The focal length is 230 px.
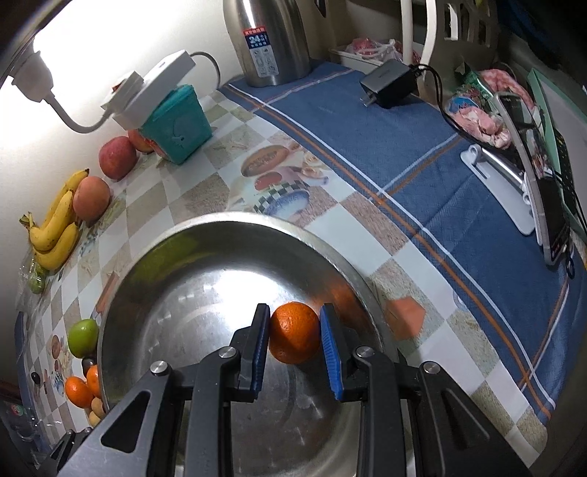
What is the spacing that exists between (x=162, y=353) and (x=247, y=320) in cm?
8.7

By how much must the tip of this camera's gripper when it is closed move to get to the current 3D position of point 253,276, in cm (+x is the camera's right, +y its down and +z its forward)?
(-3.0, -1.8, 3.8)

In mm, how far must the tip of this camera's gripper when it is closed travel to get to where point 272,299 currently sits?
33

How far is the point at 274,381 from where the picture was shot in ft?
0.440

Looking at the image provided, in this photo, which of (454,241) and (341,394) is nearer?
(341,394)

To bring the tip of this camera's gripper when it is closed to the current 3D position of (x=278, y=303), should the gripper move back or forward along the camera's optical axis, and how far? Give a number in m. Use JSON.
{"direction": "forward", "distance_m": 0.027}

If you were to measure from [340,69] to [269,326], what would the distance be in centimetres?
42.5

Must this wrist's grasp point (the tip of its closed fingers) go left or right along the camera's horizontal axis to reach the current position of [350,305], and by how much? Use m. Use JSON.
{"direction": "right", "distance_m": 0.032}

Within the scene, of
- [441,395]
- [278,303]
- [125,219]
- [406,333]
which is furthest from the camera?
[125,219]

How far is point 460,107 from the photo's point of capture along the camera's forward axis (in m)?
0.193

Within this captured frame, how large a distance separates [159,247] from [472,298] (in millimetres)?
250

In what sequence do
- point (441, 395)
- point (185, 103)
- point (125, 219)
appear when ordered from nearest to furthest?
point (441, 395)
point (185, 103)
point (125, 219)

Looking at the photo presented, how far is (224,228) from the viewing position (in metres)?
0.158

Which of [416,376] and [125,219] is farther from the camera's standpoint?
[125,219]

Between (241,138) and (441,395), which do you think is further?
(241,138)

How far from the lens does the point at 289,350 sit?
11.1 cm

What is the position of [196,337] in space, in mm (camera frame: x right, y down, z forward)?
(-76, 67, 157)

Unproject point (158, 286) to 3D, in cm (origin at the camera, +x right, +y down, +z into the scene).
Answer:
(-11.7, 3.0, 17.1)

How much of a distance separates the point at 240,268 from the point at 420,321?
138mm

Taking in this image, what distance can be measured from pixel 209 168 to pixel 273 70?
8.72 inches

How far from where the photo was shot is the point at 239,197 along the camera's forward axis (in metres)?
0.203

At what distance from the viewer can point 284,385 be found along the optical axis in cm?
13.2

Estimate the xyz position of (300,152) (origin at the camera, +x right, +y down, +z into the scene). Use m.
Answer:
(0.008, -0.101, 0.213)

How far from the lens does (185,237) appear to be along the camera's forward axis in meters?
0.166

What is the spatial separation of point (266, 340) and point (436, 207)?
17.0 cm

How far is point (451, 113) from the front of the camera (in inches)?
7.94

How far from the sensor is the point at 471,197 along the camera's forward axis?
0.158m
